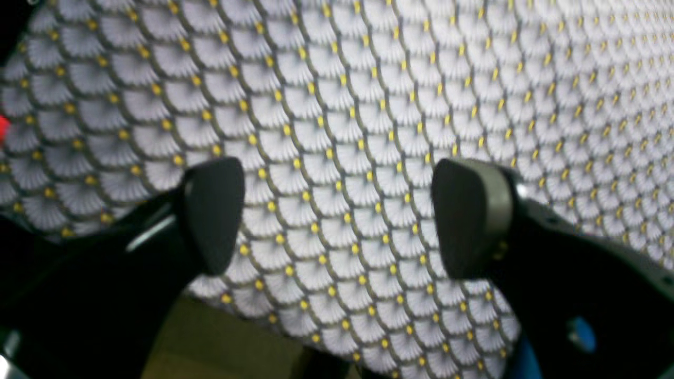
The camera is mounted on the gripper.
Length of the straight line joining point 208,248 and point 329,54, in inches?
A string stretched from point 208,248 to point 329,54 would measure 8.1 inches.
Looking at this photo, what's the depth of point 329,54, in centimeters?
From the lens, point 329,54 is about 23.7 centimeters away.
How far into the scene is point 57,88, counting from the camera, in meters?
The camera is separated from point 57,88 by 0.200 meters.
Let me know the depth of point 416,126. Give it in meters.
The range from the camera to point 416,126 is 0.253 meters.
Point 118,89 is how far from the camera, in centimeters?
Along the camera's viewing axis, point 118,89 is 20.7 centimeters out.
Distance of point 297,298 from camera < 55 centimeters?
yes
